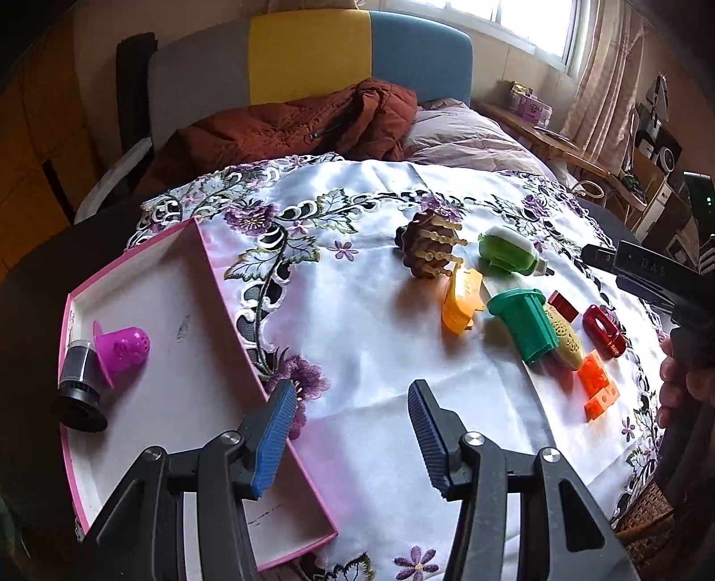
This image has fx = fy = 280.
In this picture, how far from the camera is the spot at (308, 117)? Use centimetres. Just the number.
52.9
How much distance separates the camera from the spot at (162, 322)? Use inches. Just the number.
8.0
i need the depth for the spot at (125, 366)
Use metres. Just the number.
0.158
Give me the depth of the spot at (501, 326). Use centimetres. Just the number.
22.4
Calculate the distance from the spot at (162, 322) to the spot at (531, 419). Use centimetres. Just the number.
32.0
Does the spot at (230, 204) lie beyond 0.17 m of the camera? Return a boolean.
True
